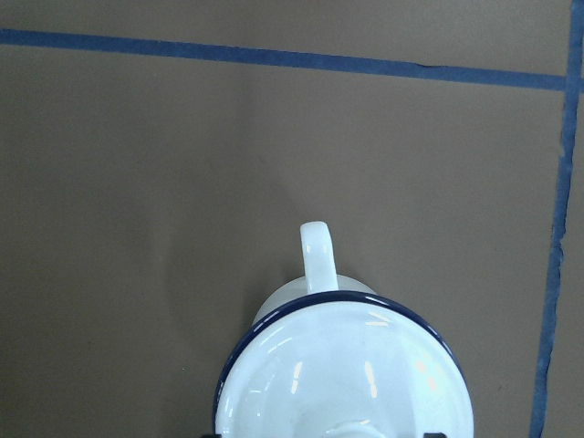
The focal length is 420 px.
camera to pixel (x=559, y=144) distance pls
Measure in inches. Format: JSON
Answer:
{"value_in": 10.8}
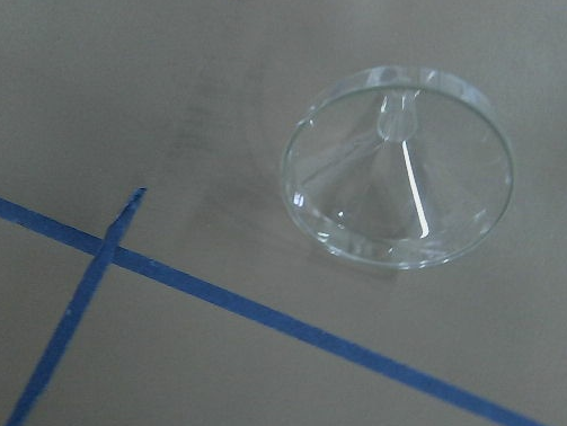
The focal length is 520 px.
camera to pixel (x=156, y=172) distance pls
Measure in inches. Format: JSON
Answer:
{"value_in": 11.7}
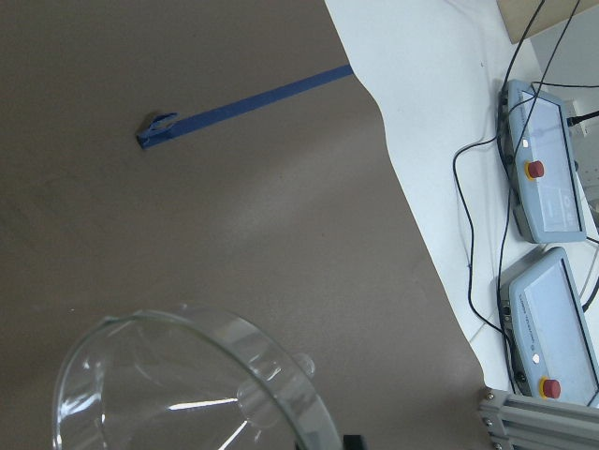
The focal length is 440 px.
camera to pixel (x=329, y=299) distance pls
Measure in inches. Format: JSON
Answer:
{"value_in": 14.1}
